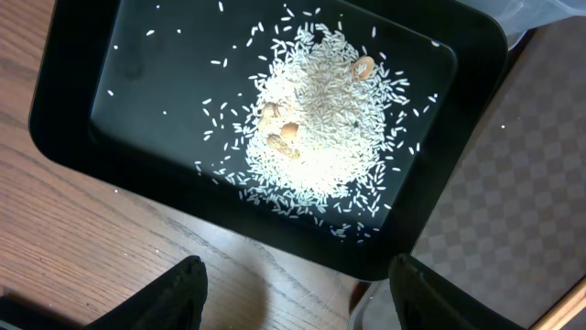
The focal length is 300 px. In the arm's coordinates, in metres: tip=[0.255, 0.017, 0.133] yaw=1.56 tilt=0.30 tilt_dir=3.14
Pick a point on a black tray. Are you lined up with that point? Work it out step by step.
Black tray: pixel (82, 138)
Going straight down, the gripper lands at: (294, 180)
Error right in the image ~ -0.164 m
Error up in the image ~ 0.031 m
Image right, in the arm's axes = (cos(yaw), sin(yaw)) = (cos(1.56), sin(1.56)) = (0.011, 1.000)
Image up, in the arm's axes = (-sin(yaw), cos(yaw)) = (-1.000, 0.011)
Move = error right * image right + error up * image up = -0.164 * (0.011, 1.000) + 0.031 * (-1.000, 0.011) = (-0.033, -0.164) m
New position = tip + move = (0.255, 0.017) + (-0.033, -0.164) = (0.222, -0.147) m
Distance to move = sqrt((-0.033)**2 + (-0.164)**2) = 0.167 m
Lined up (within 0.02 m)? 0.167 >= 0.02, so no
